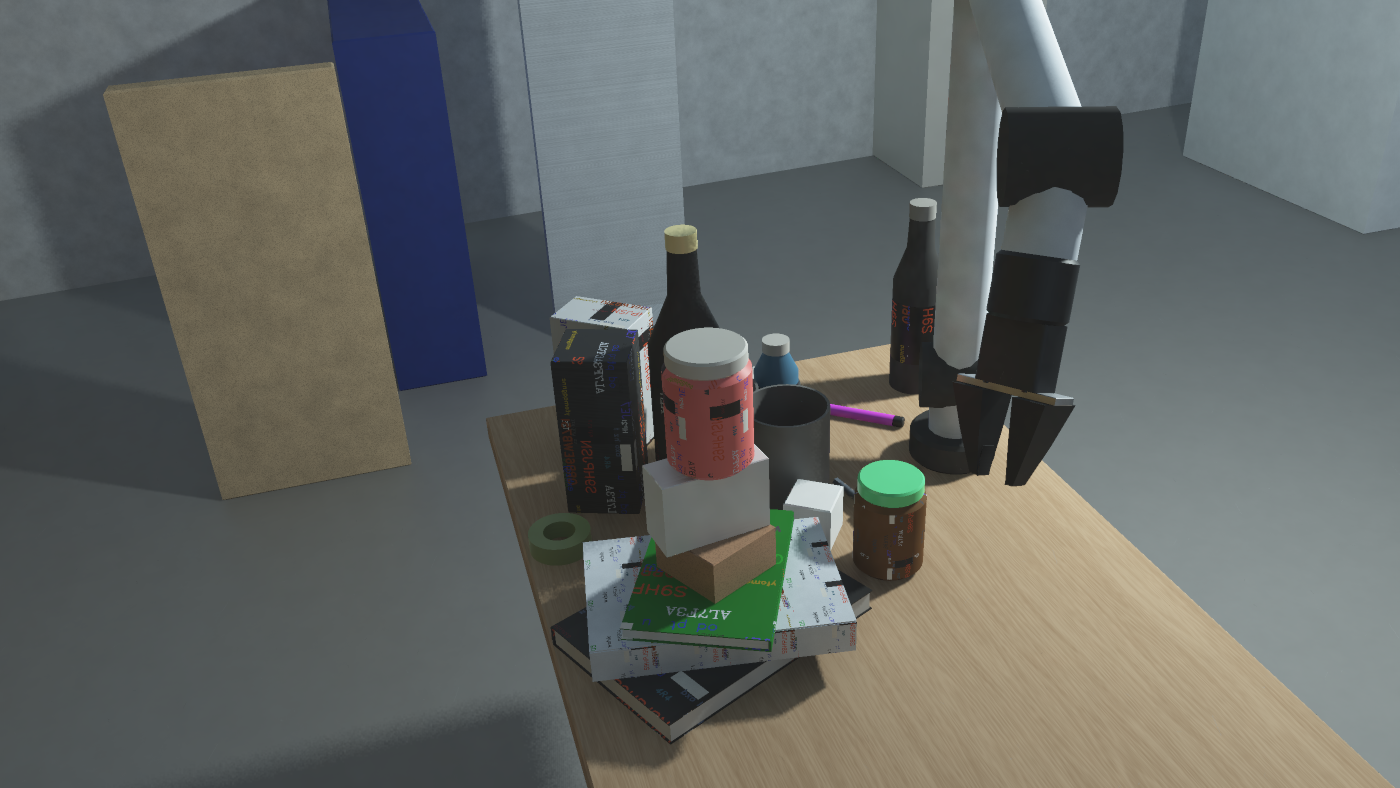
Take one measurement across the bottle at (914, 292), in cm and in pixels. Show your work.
Real size ≈ 23.6 cm
Edges: (908, 393), (920, 198)
Apparent size = √((920 − 908)² + (393 − 198)²) = 195 px
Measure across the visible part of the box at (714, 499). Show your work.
Real size ≈ 10.4 cm
Edges: (646, 511), (768, 491)
Apparent size = √((768 − 646)² + (511 − 491)²) = 124 px
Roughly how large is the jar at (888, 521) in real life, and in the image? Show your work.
Real size ≈ 11.1 cm
Edges: (887, 580), (891, 460)
Apparent size = √((891 − 887)² + (580 − 460)²) = 120 px
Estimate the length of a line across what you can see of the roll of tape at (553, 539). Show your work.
Real size ≈ 5.9 cm
Edges: (529, 543), (590, 535)
Apparent size = √((590 − 529)² + (543 − 535)²) = 62 px
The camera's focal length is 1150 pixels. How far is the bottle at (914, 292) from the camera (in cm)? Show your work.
Distance = focal length × real size ÷ apparent size = 1150 × 23.6 ÷ 195 = 139.2 cm
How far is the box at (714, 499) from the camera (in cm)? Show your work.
Distance = focal length × real size ÷ apparent size = 1150 × 10.4 ÷ 124 = 96.5 cm
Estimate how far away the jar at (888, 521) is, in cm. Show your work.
Distance = focal length × real size ÷ apparent size = 1150 × 11.1 ÷ 120 = 106.4 cm
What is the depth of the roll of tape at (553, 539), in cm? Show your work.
Distance = focal length × real size ÷ apparent size = 1150 × 5.9 ÷ 62 = 109.4 cm
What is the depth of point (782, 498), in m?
1.164
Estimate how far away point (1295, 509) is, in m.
2.168
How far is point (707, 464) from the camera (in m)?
0.911
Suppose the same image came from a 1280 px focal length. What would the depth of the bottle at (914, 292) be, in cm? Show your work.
Distance = focal length × real size ÷ apparent size = 1280 × 23.6 ÷ 195 = 154.9 cm
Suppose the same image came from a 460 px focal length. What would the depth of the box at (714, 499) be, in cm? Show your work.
Distance = focal length × real size ÷ apparent size = 460 × 10.4 ÷ 124 = 38.6 cm
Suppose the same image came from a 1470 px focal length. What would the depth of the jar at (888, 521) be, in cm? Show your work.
Distance = focal length × real size ÷ apparent size = 1470 × 11.1 ÷ 120 = 136.0 cm
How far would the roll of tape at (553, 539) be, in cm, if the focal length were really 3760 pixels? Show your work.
Distance = focal length × real size ÷ apparent size = 3760 × 5.9 ÷ 62 = 357.8 cm
